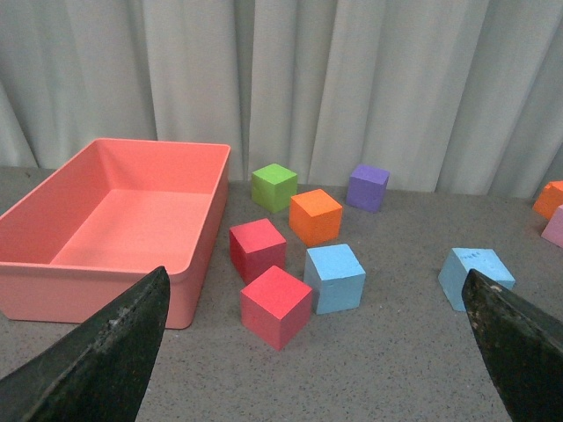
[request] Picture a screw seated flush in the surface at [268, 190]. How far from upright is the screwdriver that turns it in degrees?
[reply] 88°.
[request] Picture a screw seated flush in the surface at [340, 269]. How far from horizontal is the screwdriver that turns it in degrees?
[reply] 89°.
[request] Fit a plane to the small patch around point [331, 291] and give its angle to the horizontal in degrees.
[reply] 90°.
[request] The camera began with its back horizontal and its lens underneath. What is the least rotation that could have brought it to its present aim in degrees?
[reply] 57°.
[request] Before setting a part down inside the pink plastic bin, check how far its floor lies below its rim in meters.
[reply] 0.10 meters.
